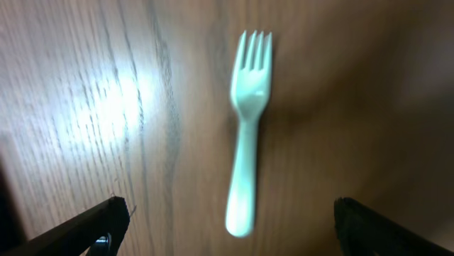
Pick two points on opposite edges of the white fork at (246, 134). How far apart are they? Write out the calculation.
Physical size ≈ 16.7 cm
Opposite edges: (239, 237), (254, 31)
Size in pixels = √((254 - 239)² + (237 - 31)²) = 207 px
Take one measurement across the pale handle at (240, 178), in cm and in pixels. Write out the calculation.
Physical size ≈ 1.9 cm
Opposite edges: (231, 178), (254, 179)
Size in pixels = √((254 - 231)² + (179 - 178)²) = 23 px
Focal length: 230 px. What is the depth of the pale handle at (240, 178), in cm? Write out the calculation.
Depth = focal length × physical size / size in pixels = 230 × 1.9 / 23 = 19.0 cm
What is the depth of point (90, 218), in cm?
7.4
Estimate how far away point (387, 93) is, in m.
0.169
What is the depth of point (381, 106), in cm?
17.2
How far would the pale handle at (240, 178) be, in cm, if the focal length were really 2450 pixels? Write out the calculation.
Depth = focal length × physical size / size in pixels = 2450 × 1.9 / 23 = 202.4 cm
